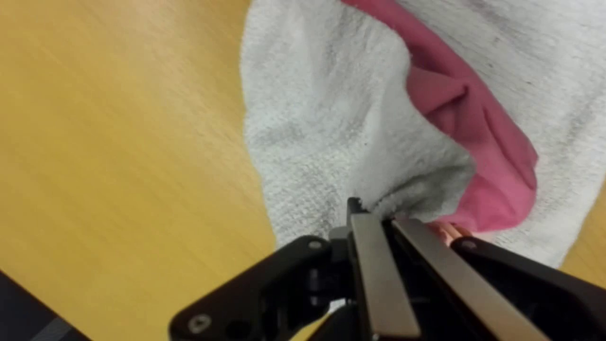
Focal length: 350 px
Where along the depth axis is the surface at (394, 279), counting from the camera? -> The surface at (394, 279) sits about 92 mm away.
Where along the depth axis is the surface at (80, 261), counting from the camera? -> The surface at (80, 261) sits about 491 mm away.
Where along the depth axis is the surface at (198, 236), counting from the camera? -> The surface at (198, 236) sits about 404 mm away.
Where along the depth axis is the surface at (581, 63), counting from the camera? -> The surface at (581, 63) sits about 215 mm away.
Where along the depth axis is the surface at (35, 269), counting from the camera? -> The surface at (35, 269) sits about 535 mm away.
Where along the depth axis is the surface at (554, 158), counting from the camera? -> The surface at (554, 158) sits about 241 mm away.
